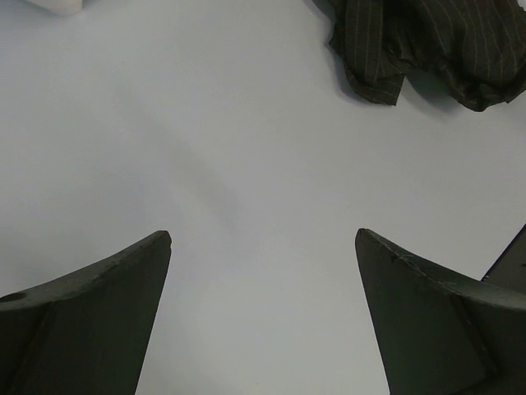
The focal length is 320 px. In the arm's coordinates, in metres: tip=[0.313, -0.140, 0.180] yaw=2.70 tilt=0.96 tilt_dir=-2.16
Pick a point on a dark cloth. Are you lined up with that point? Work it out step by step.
Dark cloth: at (468, 41)
Where the gripper would land if lowered straight down: (230, 227)
Offset right in the picture ≈ 0.220 m
Offset up in the picture ≈ 0.174 m
Picture right, in the arm's axes = (cos(yaw), sin(yaw)) = (cos(2.70), sin(2.70)) = (-0.904, 0.427)
Picture up, in the arm's axes = (-sin(yaw), cos(yaw)) = (-0.427, -0.904)
Move = offset right * picture right + offset up * picture up = 0.220 * (-0.904, 0.427) + 0.174 * (-0.427, -0.904) = (-0.273, -0.063) m
Target = tip + move = (0.313, -0.140) + (-0.273, -0.063) = (0.040, -0.203) m
Length of the move = sqrt((-0.273)^2 + (-0.063)^2) = 0.280 m
Lined up (within 0.02 m)? 0.280 >= 0.02, so no
